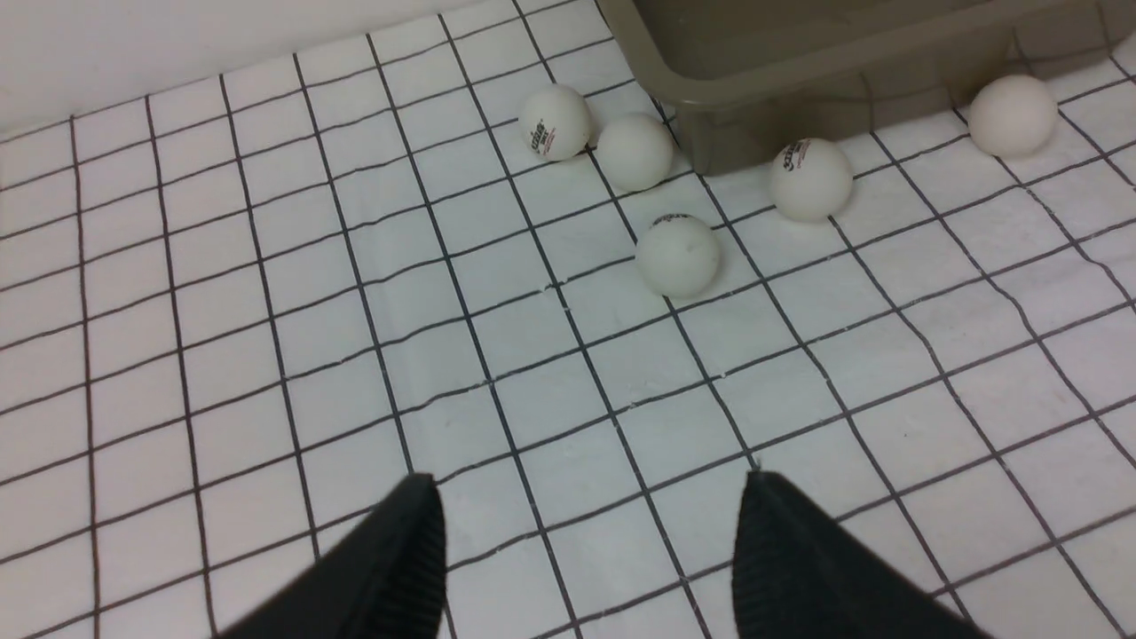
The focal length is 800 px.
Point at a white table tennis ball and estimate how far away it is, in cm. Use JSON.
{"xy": [676, 251], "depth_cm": 37.0}
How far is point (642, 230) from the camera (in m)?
0.42
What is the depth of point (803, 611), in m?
0.09
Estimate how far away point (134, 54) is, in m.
0.49
